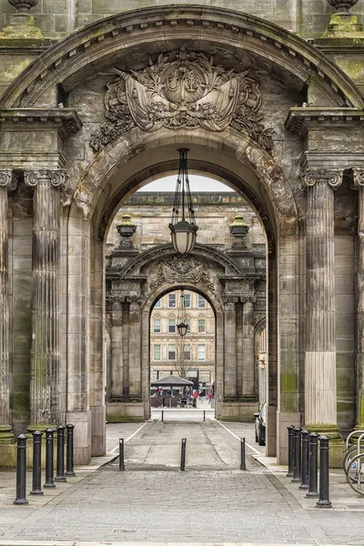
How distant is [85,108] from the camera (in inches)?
915

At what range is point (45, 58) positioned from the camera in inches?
857

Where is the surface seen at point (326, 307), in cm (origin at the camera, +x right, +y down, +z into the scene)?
(289, 68, 2170)

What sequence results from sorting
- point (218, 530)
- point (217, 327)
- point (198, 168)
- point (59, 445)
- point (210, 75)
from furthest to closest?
point (217, 327) > point (198, 168) > point (210, 75) > point (59, 445) > point (218, 530)

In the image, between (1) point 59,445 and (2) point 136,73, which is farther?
(2) point 136,73

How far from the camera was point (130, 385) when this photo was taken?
48.1m

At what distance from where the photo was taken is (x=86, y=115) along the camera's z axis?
23.2m

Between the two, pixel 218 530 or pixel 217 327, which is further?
pixel 217 327

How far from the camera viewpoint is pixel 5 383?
2178 centimetres

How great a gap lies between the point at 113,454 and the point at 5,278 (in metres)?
6.69

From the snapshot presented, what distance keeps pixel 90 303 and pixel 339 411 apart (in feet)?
22.2

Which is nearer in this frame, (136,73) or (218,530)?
(218,530)

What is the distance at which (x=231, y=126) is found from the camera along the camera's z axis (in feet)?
76.3

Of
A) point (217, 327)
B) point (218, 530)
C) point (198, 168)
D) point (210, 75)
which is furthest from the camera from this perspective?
point (217, 327)

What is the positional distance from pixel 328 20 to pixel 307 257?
5060 millimetres

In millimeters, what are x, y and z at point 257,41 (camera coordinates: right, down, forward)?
(1522, -4694, 21984)

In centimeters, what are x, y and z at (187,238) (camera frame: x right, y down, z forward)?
(12, -79, 2500)

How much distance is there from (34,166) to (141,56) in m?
3.32

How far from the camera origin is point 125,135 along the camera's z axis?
23.2 metres

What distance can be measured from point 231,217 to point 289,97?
30329 mm

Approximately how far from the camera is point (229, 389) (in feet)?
159

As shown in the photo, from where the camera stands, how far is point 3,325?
21828 mm

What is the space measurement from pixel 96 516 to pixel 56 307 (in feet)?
26.8
